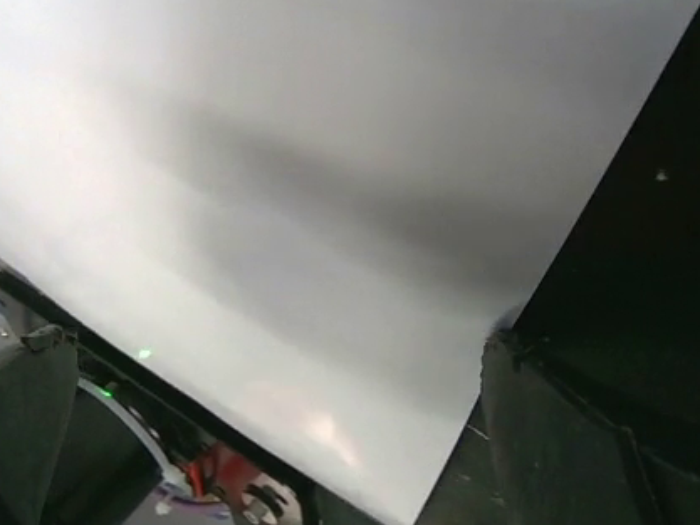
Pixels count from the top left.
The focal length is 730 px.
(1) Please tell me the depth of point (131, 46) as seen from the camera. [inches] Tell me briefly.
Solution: The camera sees point (131, 46) at a depth of 6.4 in.
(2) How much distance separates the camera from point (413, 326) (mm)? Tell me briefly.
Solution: The estimated depth of point (413, 326) from the camera is 167 mm.
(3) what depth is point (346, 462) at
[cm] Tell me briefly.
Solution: Point (346, 462) lies at roughly 24.1 cm from the camera.
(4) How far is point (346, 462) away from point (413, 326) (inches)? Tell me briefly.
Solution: The real-world distance between point (346, 462) and point (413, 326) is approximately 3.6 in.
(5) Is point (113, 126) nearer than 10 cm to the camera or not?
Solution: no
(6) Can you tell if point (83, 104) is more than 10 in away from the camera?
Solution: no
